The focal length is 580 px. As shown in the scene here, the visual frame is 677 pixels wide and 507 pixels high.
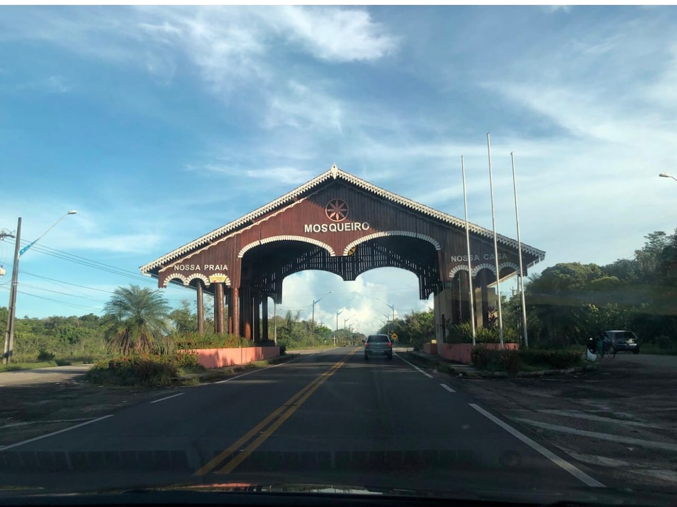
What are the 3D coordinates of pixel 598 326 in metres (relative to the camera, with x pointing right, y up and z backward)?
(22.48, -6.33, -50.00)

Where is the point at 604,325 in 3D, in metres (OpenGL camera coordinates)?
(23.83, -6.47, -51.88)

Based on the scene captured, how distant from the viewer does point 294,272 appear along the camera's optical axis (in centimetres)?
4859

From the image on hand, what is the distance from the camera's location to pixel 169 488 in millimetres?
4898

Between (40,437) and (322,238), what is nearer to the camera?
(40,437)

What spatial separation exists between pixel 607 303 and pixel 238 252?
36.4 m

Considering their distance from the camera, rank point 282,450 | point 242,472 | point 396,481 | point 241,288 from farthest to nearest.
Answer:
point 241,288 → point 282,450 → point 242,472 → point 396,481

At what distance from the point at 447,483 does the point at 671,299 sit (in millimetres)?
38243

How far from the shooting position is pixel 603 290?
55594mm

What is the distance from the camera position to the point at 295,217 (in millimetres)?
36031

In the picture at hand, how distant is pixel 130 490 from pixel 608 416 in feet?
33.2

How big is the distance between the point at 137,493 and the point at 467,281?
32013 millimetres

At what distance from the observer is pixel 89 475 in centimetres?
691

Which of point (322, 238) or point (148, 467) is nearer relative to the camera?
point (148, 467)

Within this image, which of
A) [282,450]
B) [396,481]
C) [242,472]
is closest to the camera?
[396,481]

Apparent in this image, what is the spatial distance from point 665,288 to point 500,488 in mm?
37703

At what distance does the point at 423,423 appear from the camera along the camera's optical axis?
425 inches

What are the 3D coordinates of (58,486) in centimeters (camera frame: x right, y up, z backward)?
(-287, -239, -595)

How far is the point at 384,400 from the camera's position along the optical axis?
14.4m

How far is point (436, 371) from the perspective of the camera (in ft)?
84.0

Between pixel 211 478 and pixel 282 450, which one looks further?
pixel 282 450

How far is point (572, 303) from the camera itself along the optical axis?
108 ft

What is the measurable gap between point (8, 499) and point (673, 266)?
120 feet
